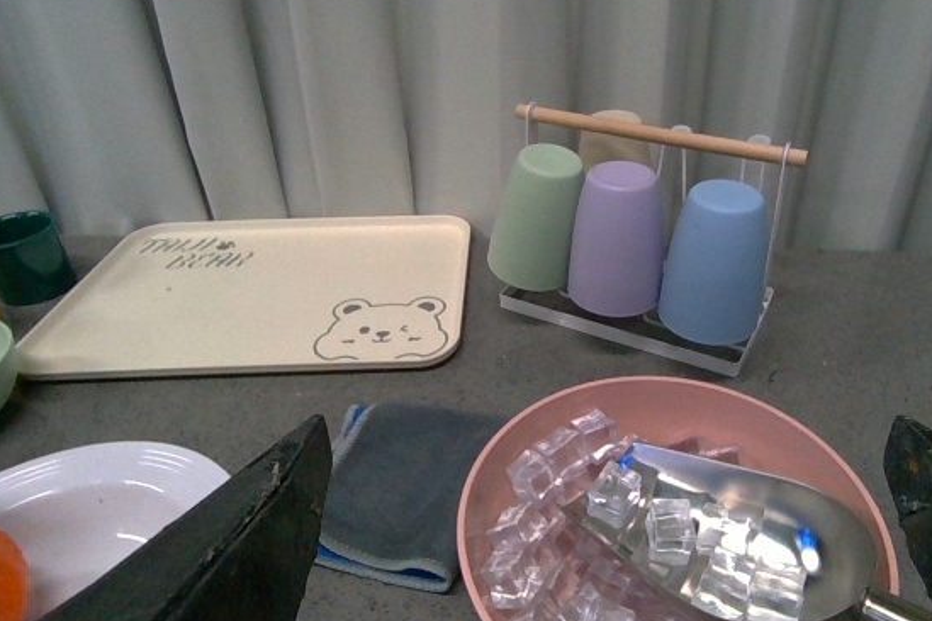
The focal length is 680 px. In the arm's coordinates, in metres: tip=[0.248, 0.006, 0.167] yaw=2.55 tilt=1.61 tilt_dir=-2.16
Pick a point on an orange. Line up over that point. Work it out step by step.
Orange: pixel (12, 557)
Going straight down, the gripper lands: below the picture
Offset right in the picture ≈ -0.301 m
Offset up in the picture ≈ 0.172 m
Picture right, in the arm's axes = (cos(yaw), sin(yaw)) = (cos(2.55), sin(2.55)) = (-0.830, 0.558)
Picture up, in the arm's axes = (-sin(yaw), cos(yaw)) = (-0.558, -0.830)
Move = offset right · picture right + offset up · picture up = -0.301 · (-0.830, 0.558) + 0.172 · (-0.558, -0.830) = (0.154, -0.311) m
New position = tip + move = (0.248, 0.006) + (0.154, -0.311) = (0.402, -0.305) m
Length of the move = √(0.154² + (-0.311)²) = 0.347 m
Lined up already (within 0.02 m)? 0.347 ≥ 0.02, so no
